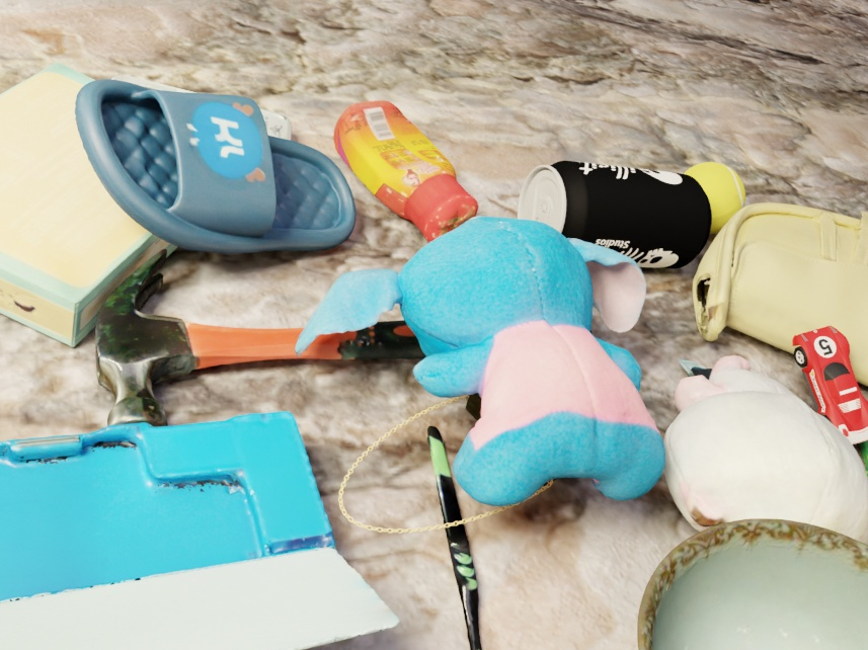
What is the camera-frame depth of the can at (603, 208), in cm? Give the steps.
Edge pixels: (518, 202), (710, 229)
Actual size across the line of sight ≈ 15.8 cm
Apparent size = √((710 - 518)² + (229 - 202)²) = 194 px
Focal length ≈ 930 px
Distance = focal length · actual size / apparent size = 930 · 15.8 / 194 = 75.7 cm
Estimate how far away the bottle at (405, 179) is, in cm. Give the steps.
Edge pixels: (344, 110), (459, 224)
Actual size across the line of sight ≈ 12.6 cm
Apparent size = √((459 - 344)² + (224 - 110)²) = 162 px
Distance = focal length · actual size / apparent size = 930 · 12.6 / 162 = 72.3 cm
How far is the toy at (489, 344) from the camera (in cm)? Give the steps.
Edge pixels: (297, 351), (630, 353)
Actual size across the line of sight ≈ 19.3 cm
Apparent size = √((630 - 297)² + (353 - 351)²) = 333 px
Distance = focal length · actual size / apparent size = 930 · 19.3 / 333 = 53.9 cm
